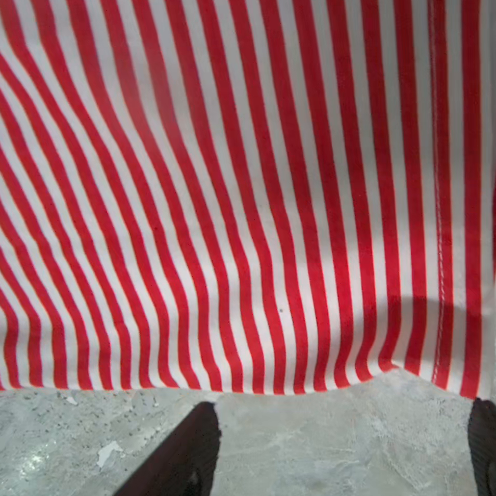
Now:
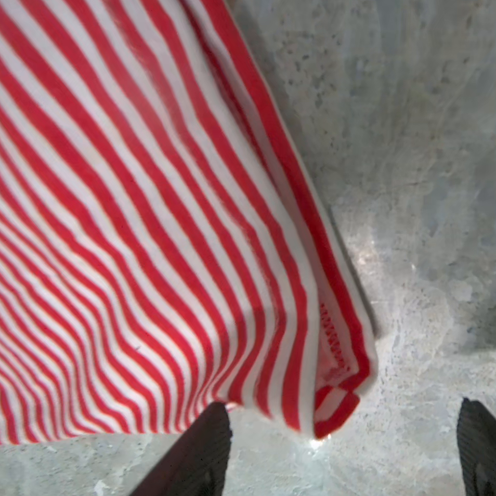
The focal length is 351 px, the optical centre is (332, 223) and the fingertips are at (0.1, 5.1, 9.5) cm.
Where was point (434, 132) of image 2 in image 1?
out of view
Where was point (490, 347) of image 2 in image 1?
out of view
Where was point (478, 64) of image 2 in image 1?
out of view
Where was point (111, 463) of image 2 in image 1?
[143, 423]
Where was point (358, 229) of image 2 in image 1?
out of view
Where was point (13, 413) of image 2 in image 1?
[67, 354]
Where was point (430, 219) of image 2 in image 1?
out of view
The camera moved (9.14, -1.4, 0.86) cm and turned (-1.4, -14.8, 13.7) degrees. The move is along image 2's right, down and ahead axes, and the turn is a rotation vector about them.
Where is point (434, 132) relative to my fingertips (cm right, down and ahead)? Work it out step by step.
In image 1: out of view, so can't triangulate
Estimated depth: about 8.4 cm
Right of the camera: about 2.5 cm
Down from the camera: about -2.0 cm
From the fingertips = (right, down, depth) - fingertips = (2.5, -2.0, 8.4) - (0.1, 5.1, 9.5) = (2.4, -7.1, -1.1) cm
Is that point where the fingertips would close? no
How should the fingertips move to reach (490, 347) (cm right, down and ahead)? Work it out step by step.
In image 1: out of view, so can't triangulate
Estimated depth: about 10.7 cm
Right of the camera: about 4.8 cm
Down from the camera: about 3.5 cm
From the fingertips = (right, down, depth) - fingertips = (4.8, 3.5, 10.7) - (0.1, 5.1, 9.5) = (4.7, -1.6, 1.2) cm
Is that point where the fingertips would close? no
